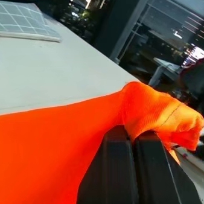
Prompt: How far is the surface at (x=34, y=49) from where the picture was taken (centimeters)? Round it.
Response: 48

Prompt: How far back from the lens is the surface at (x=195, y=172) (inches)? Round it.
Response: 14

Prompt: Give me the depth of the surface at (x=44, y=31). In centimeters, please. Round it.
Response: 55

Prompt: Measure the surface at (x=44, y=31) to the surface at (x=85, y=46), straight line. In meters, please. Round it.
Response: 0.16

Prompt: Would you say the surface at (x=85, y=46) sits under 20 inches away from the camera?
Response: no

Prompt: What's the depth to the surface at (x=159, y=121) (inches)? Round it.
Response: 3

